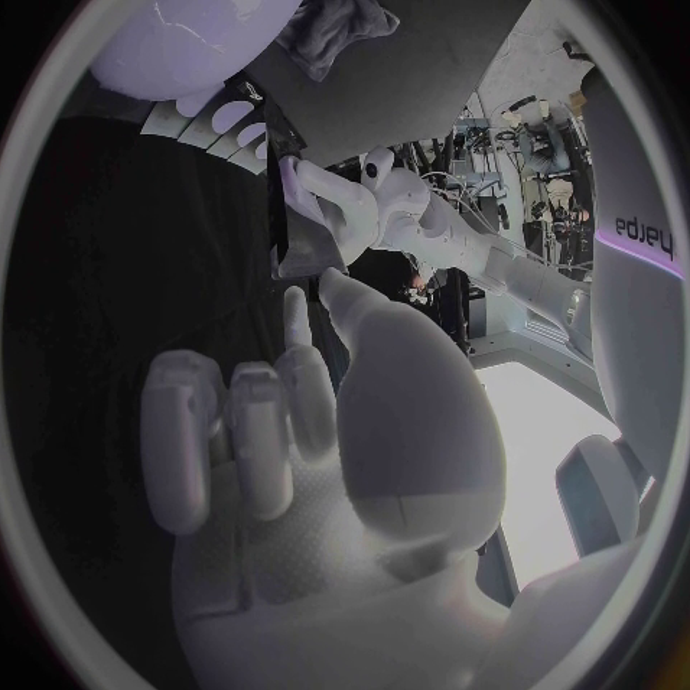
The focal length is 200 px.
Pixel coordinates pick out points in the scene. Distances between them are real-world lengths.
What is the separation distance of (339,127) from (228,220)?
2.115 ft

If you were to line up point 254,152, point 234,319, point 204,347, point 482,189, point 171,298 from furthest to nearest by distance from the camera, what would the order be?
point 482,189
point 234,319
point 204,347
point 171,298
point 254,152

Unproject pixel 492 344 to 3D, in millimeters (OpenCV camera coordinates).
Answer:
(2188, -4, 2397)

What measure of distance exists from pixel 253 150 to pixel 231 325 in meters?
0.583

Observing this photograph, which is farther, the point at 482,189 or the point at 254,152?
the point at 482,189

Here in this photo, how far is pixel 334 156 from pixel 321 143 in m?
0.097

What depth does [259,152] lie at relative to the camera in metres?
0.371

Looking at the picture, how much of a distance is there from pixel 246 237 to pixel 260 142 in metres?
0.628

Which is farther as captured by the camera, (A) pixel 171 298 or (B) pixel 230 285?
(B) pixel 230 285

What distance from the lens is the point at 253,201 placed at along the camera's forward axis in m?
0.938

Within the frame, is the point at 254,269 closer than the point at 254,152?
No

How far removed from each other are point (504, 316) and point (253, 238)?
10.740ft

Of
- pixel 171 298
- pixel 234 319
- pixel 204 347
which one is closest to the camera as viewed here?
pixel 171 298

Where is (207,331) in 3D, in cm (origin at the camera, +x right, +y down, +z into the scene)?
(-52.3, -4.1, 62.7)

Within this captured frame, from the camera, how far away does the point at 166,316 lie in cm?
45.5

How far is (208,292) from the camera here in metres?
0.639

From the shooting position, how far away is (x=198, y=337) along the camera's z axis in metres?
0.585

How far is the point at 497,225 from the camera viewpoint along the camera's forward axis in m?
1.086

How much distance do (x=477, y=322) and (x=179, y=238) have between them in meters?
3.412

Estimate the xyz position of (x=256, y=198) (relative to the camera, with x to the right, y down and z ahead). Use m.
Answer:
(-0.529, -0.704, 0.965)

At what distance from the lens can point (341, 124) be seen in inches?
14.76

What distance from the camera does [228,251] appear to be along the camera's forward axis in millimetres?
755

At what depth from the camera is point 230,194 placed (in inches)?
29.26
